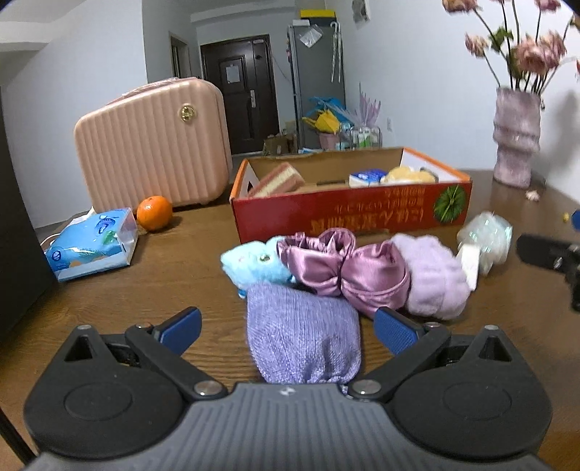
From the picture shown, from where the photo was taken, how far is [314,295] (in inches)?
8.73

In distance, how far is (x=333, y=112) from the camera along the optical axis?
2.36 m

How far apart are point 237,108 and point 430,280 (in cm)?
467.3

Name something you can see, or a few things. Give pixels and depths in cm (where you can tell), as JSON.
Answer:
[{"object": "mauve satin scrunchie", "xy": [344, 270], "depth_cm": 20.3}, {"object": "light blue plush", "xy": [254, 263], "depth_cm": 24.2}, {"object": "red cardboard box", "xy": [363, 214], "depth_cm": 31.6}, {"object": "yellow plush", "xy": [410, 176]}, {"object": "lilac fluffy cloth", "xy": [431, 277], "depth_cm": 18.8}, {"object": "iridescent puff", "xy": [486, 237], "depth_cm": 22.4}]

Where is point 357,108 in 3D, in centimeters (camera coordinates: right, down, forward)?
(65.3, -126.9, 229.7)

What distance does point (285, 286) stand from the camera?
9.38 inches

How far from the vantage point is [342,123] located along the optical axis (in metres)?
2.13

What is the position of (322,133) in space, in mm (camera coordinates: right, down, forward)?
(338, -1110, 2584)

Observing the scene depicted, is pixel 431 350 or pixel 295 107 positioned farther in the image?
pixel 295 107

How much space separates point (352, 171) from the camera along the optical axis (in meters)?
0.51

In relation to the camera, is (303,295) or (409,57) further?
(409,57)

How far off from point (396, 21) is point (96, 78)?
2718mm

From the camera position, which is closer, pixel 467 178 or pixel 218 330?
pixel 218 330

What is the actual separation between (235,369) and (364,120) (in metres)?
2.38

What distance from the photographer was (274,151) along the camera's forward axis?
4.01 metres

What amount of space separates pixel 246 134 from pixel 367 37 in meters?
3.09

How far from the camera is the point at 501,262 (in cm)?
22.5

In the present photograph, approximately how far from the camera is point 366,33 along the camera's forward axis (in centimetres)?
161.5
